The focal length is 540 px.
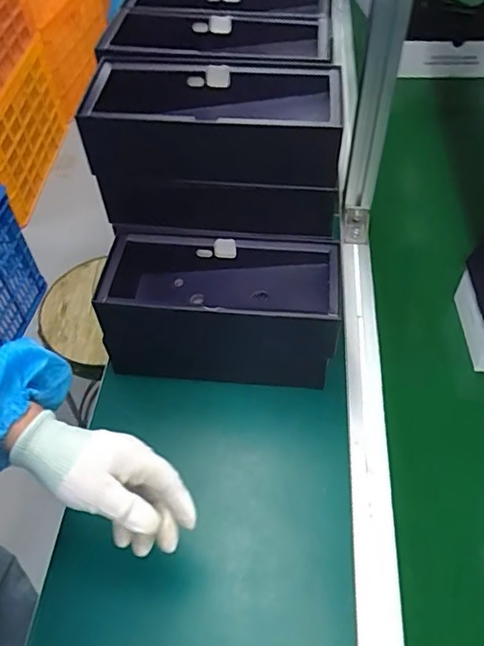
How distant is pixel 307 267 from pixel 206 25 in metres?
0.324

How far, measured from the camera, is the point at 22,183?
6.110 ft

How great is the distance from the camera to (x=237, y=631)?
50.7 centimetres

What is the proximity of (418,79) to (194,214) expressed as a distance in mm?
738

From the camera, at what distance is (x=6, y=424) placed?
415 mm

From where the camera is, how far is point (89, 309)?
107.6 cm

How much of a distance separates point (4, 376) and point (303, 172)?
33.0 cm

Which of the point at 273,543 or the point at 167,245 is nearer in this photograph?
the point at 273,543

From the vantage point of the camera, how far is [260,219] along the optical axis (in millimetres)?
585

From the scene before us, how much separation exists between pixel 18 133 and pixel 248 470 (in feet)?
5.349

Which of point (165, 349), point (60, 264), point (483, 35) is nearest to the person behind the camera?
point (165, 349)

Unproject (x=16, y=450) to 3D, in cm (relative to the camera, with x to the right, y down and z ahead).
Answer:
(-17.0, 9.6, 41.4)

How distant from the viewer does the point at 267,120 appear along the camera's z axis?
494mm

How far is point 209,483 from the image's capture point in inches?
22.90

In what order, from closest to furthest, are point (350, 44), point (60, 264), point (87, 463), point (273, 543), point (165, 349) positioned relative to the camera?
point (87, 463) → point (273, 543) → point (165, 349) → point (350, 44) → point (60, 264)

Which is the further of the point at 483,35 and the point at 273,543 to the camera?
the point at 483,35

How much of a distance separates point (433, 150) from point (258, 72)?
72.0 centimetres

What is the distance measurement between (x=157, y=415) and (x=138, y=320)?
0.120 metres

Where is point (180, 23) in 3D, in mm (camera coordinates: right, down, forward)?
(-74, -361, 636)

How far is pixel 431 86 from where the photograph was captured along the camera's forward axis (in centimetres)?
108.4

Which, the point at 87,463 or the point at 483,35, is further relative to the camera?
the point at 483,35

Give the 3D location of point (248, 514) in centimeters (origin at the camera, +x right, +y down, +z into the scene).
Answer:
(0.6, 19.7, 56.6)

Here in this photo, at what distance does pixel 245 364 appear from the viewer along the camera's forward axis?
611 mm
